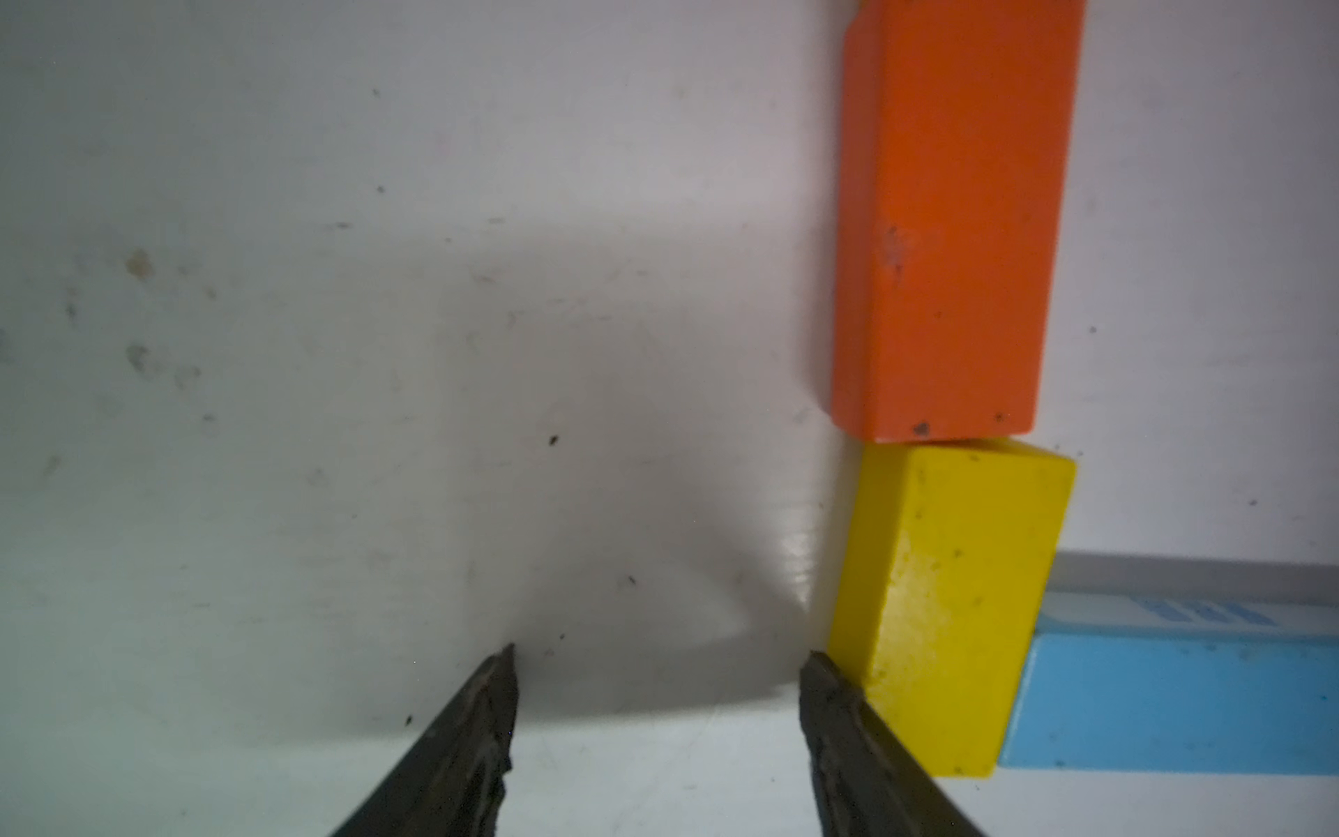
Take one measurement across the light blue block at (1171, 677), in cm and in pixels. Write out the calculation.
Actual span ≈ 3.1 cm
Opposite edges: (1169, 771), (1174, 601)
Span in pixels = √((1174 - 1169)² + (771 - 601)²) = 170 px
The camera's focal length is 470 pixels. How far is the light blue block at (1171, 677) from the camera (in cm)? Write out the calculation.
Distance from the camera = focal length · actual span / span in pixels = 470 · 3.1 / 170 = 8.6 cm
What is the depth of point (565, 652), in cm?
9.5
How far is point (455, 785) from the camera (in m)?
0.070
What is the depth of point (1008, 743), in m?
0.088
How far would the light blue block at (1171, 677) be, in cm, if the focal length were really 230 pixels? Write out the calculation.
Distance from the camera = focal length · actual span / span in pixels = 230 · 3.1 / 170 = 4.2 cm
